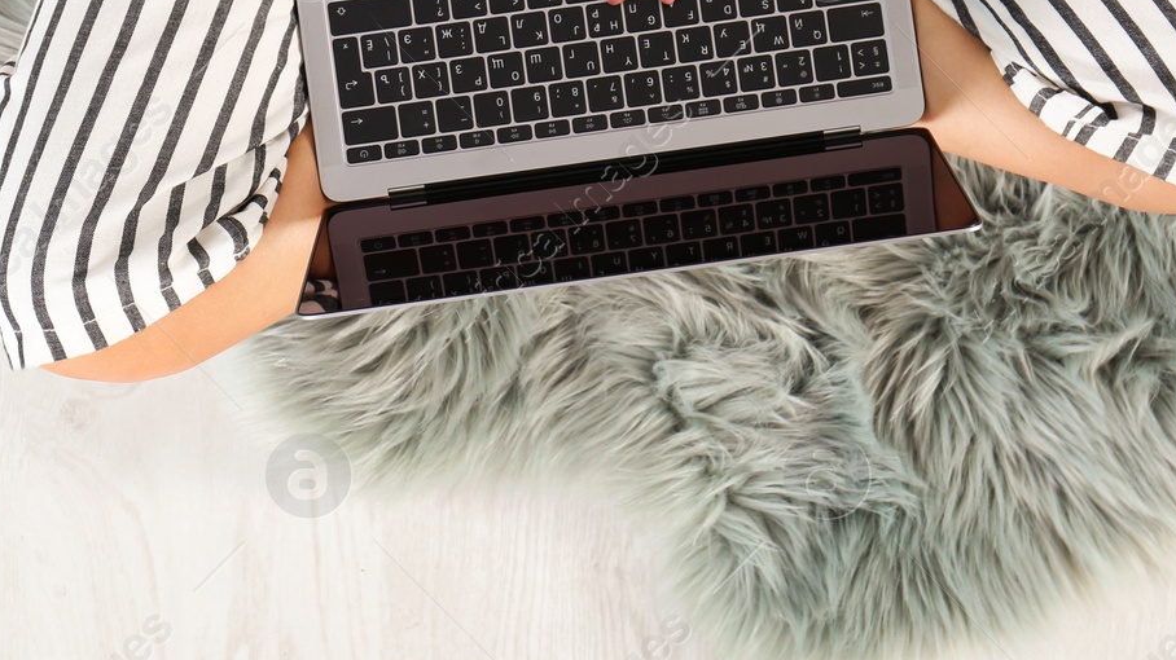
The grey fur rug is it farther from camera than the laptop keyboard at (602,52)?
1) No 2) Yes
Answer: 2)
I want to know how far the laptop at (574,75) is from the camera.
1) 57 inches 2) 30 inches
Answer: 2)
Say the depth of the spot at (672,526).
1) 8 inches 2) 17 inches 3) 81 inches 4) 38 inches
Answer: 4)
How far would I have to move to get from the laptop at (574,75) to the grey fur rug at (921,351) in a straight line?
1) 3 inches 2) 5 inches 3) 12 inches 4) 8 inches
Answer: 3)
